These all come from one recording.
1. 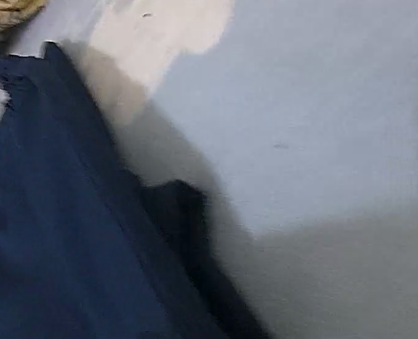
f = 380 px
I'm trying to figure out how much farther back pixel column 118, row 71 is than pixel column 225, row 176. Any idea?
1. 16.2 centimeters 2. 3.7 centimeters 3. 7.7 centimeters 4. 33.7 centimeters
3

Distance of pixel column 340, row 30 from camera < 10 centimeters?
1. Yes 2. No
2

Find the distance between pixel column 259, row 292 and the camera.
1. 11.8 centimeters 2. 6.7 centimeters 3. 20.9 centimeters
1

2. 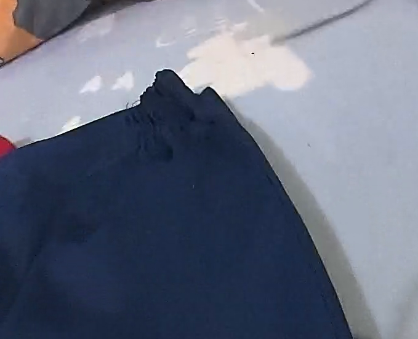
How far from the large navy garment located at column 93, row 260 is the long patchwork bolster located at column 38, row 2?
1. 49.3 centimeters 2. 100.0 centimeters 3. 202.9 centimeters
1

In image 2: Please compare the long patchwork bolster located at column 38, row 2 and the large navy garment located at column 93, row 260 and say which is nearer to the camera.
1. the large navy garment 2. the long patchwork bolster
1

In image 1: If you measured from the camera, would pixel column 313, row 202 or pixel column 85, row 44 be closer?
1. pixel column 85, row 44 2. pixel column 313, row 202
2

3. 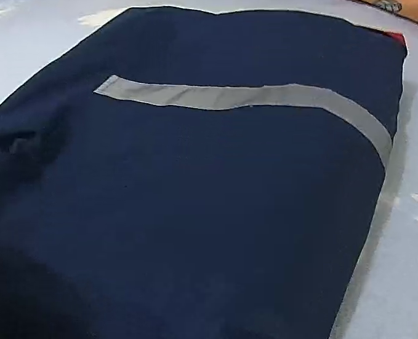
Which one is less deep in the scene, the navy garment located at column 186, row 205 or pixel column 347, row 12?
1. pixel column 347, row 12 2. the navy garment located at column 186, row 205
2

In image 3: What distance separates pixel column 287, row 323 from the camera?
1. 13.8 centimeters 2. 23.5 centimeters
1

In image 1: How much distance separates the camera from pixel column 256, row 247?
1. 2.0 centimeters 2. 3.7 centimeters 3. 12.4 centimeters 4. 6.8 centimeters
3

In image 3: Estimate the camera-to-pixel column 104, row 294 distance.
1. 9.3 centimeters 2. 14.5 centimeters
2

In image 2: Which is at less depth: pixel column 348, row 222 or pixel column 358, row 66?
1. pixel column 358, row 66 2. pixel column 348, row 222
2

